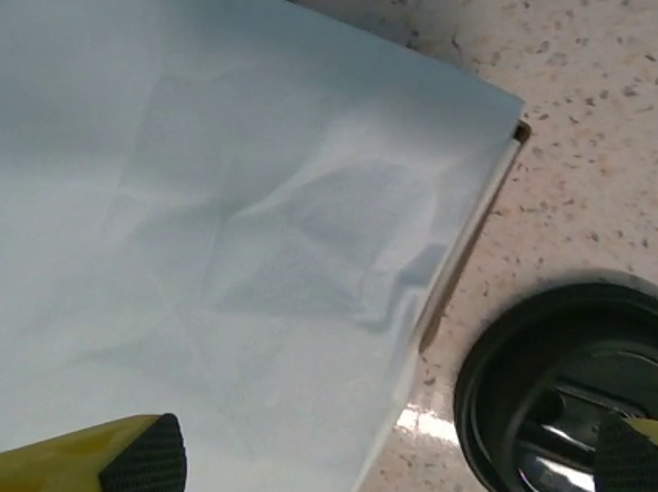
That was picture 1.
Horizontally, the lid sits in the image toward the right.
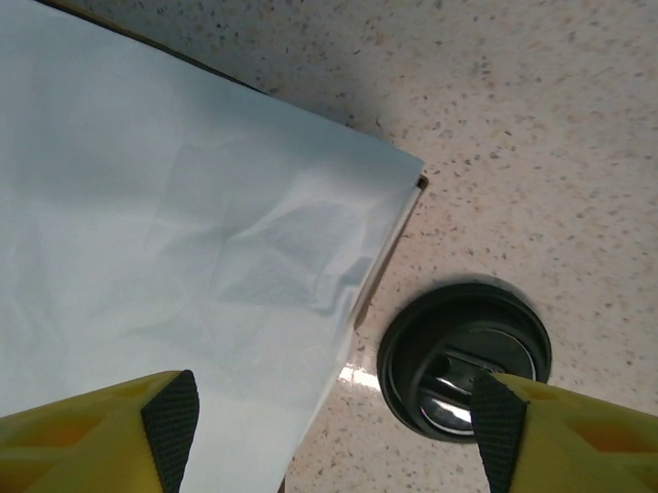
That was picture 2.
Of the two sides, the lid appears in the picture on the right.
